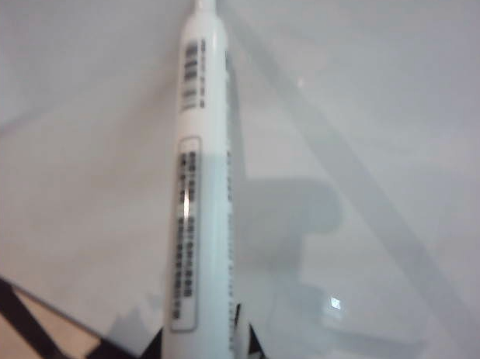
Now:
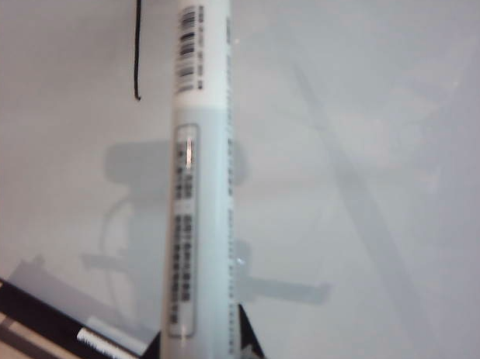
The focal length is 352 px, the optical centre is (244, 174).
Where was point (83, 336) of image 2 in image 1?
out of view
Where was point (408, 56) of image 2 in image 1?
out of view
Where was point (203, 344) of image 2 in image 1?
moved
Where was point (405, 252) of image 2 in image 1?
out of view
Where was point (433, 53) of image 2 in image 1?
out of view
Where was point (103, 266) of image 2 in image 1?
hidden
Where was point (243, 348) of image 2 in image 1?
on the gripper
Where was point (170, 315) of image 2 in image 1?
on the gripper
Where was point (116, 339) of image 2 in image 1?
out of view
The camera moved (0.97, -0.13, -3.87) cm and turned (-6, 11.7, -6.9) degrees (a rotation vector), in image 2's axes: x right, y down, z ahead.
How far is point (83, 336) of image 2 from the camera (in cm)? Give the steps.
Same point in image 1: out of view, so can't triangulate
Depth by eye ≈ 48.9 cm
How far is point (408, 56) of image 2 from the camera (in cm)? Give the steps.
Same point in image 1: out of view, so can't triangulate
Depth by eye ≈ 41.3 cm
